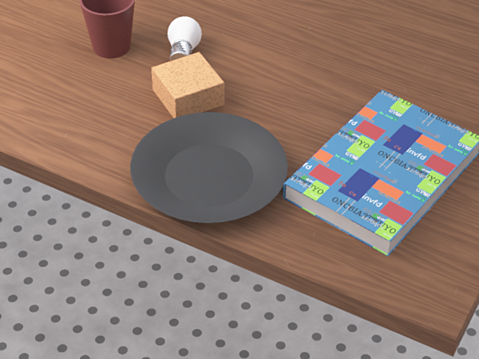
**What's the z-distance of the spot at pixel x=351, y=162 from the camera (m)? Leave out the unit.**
1.21

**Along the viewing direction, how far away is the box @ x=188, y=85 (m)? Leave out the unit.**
1.28

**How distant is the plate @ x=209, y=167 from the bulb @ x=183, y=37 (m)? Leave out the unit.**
0.21

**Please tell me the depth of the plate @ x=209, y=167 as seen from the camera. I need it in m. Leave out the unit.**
1.23

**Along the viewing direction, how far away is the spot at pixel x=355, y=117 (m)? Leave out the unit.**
1.26

